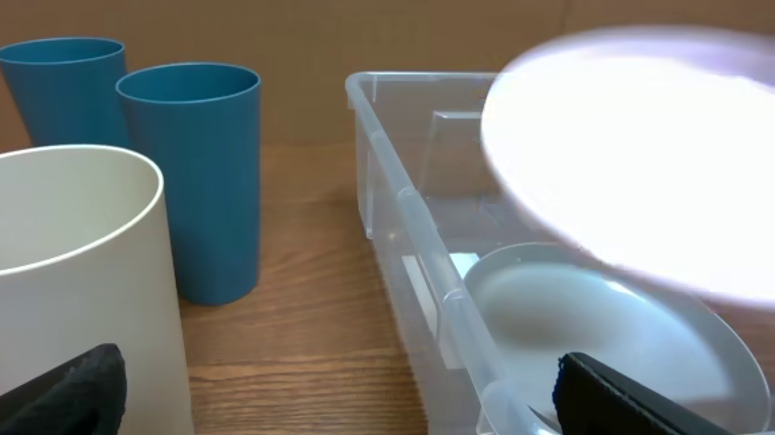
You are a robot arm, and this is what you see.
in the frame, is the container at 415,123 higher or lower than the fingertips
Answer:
The container at 415,123 is higher in the frame.
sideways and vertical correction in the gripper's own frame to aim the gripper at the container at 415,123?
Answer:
You'd move 0.072 m to the right and 0.042 m down.
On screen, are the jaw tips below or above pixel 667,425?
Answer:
The jaw tips appear above pixel 667,425 in the image.
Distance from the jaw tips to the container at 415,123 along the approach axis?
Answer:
Approx. 0.364 m.
